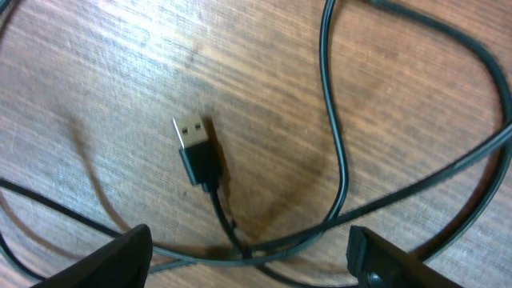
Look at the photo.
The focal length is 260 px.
Q: Distance, please: fingertips to the USB plug. Answer in millimeters. Reply in plain English.
A: About 41 millimetres.
